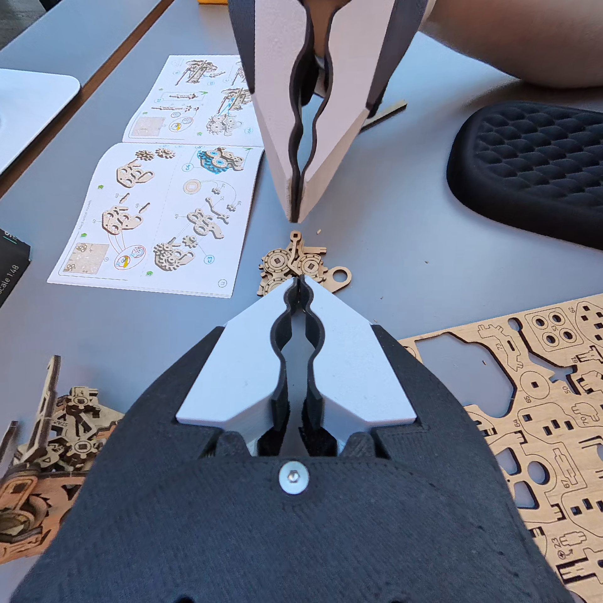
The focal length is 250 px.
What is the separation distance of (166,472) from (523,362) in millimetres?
186

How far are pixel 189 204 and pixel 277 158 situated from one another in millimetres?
105

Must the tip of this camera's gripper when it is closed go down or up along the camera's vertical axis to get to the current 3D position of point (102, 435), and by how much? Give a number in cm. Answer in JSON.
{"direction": "down", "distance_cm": 7.4}

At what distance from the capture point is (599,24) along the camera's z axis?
7.61 inches

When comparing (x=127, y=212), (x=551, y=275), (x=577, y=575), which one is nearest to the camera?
(x=577, y=575)

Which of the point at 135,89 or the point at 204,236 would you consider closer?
the point at 204,236

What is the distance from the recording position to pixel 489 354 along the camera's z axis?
15.5 centimetres

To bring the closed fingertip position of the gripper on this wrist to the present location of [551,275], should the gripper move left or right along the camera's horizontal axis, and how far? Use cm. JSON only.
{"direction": "right", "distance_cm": 17.1}

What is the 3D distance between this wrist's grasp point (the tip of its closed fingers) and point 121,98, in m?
0.308

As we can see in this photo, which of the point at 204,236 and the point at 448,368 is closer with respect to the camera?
the point at 448,368

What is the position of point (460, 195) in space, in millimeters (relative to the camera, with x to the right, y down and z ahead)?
(125, -83, 199)

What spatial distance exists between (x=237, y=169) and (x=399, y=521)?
24.0 centimetres

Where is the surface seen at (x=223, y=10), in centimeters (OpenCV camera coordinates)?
(-10.5, -39.5, 34.3)

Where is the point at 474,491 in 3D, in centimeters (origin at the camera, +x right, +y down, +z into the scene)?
(3.5, 3.9, 5.1)

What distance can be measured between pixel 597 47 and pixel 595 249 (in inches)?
6.85

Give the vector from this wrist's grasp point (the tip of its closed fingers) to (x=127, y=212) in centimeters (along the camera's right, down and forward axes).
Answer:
(-14.2, -5.9, 5.5)

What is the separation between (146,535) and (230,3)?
0.635 feet

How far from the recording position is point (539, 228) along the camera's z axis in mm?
181

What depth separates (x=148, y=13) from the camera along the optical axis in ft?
1.144

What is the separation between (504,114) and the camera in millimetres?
211

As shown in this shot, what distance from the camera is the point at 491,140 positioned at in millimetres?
201

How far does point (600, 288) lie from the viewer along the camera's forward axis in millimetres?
167

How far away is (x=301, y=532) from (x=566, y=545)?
0.160 m

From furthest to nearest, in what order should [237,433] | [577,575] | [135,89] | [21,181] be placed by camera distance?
[135,89]
[21,181]
[577,575]
[237,433]

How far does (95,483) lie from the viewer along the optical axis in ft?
0.175

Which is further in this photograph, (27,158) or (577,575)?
(27,158)

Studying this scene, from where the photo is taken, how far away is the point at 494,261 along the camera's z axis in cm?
17.9
